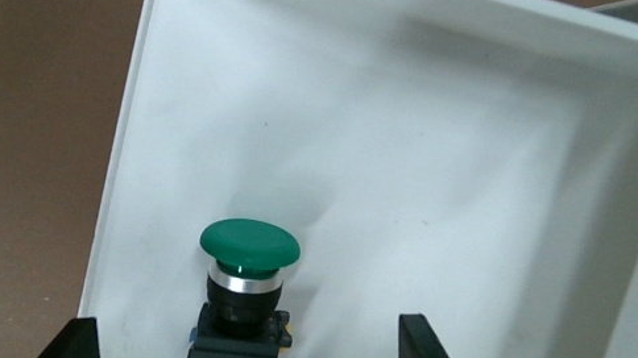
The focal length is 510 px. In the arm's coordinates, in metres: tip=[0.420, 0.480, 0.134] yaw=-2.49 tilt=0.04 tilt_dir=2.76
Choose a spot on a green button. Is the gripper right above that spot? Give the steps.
Green button: at (249, 316)
Where the gripper would land: (250, 295)
Gap right in the picture: about -0.001 m
Gap up in the picture: about -0.009 m
Picture right, in the arm's axes = (cos(yaw), sin(yaw)) = (cos(-2.49), sin(-2.49)) = (-0.795, -0.606)
Picture up, in the arm's axes = (-sin(yaw), cos(yaw)) = (0.606, -0.795)
Move = gap right * picture right + gap up * picture up = -0.001 * (-0.795, -0.606) + (-0.009) * (0.606, -0.795) = (-0.005, 0.008) m
New position = tip + move = (0.420, 0.480) + (-0.005, 0.008) = (0.415, 0.488) m
Distance to move = sqrt((-0.005)^2 + 0.008^2) = 0.009 m
Lined up (within 0.02 m)? 0.009 < 0.02, so yes
